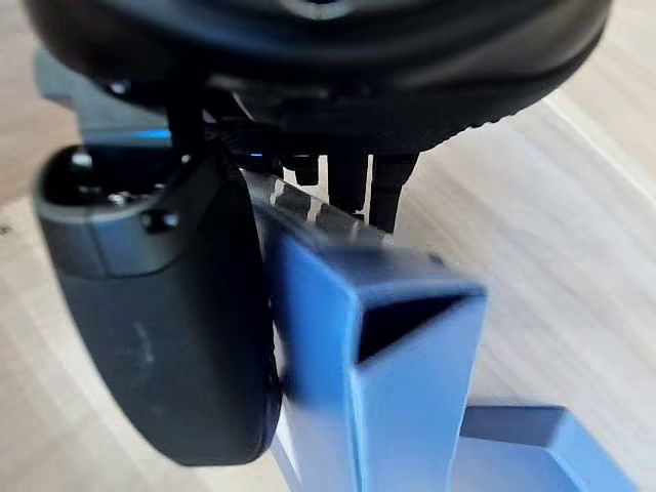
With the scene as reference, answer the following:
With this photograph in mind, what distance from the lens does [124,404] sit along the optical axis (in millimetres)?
61

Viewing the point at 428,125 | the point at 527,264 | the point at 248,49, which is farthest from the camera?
the point at 527,264

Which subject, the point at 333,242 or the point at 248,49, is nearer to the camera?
the point at 248,49

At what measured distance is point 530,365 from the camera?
0.644 ft

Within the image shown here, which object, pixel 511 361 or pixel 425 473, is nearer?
pixel 425 473

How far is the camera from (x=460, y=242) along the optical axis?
0.585ft

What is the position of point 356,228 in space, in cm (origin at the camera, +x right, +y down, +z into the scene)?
(0.5, -0.5, 7.4)

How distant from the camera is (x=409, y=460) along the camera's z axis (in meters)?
0.07

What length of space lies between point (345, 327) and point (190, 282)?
27 mm

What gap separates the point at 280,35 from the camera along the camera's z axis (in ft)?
0.13

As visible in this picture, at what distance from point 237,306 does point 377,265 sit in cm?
2.8

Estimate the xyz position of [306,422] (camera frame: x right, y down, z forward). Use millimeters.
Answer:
(-8, 49, 86)

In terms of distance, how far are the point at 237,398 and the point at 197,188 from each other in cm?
4.5

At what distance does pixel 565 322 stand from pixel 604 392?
0.05m

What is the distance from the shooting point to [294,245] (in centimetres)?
6.3

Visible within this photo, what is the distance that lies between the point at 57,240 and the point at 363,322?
0.05 m

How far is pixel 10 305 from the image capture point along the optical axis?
0.937ft

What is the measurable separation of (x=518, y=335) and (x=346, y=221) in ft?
0.55

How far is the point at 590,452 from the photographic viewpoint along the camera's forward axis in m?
0.19

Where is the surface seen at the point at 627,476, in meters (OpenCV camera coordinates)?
(0.188, 0.146, 0.188)

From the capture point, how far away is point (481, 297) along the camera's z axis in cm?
6.1

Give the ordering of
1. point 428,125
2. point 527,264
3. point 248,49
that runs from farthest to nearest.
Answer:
point 527,264
point 428,125
point 248,49

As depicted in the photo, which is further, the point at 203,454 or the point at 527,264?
the point at 527,264
